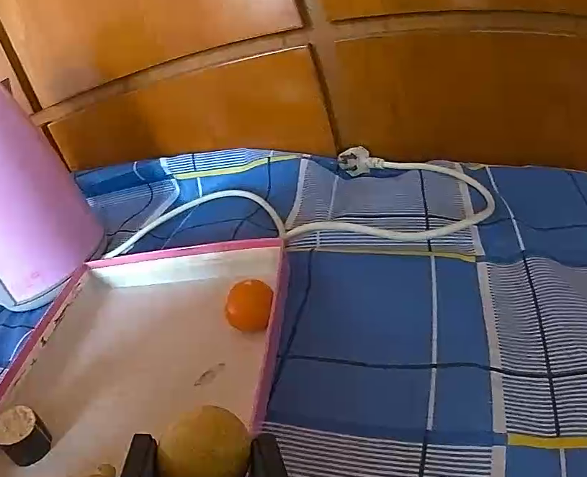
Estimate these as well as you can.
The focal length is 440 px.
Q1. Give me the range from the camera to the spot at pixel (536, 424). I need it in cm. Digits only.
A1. 20

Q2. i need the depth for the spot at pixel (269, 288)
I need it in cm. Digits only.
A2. 30

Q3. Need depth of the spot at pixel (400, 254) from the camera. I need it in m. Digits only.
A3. 0.34

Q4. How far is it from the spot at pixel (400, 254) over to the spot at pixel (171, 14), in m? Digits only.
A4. 0.35

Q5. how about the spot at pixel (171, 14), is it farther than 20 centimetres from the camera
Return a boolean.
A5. true

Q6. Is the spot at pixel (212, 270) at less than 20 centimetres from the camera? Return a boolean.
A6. false

